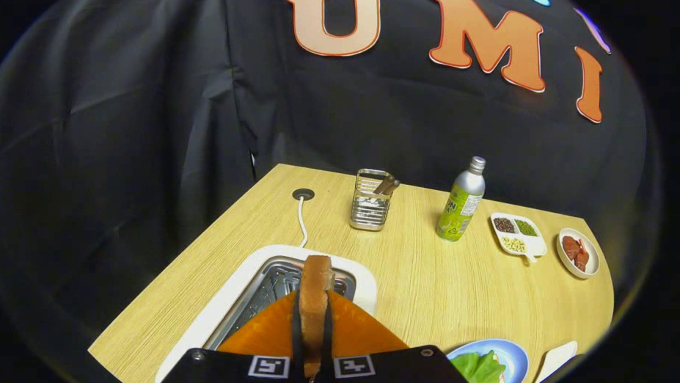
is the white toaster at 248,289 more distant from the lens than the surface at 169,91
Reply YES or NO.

NO

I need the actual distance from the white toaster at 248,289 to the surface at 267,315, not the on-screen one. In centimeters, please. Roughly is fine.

8 centimeters

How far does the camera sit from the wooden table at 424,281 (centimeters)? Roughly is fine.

37 centimeters

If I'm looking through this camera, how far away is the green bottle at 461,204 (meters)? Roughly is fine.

0.41 meters

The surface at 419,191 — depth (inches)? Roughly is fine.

25 inches

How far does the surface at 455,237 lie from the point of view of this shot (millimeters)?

455 millimeters

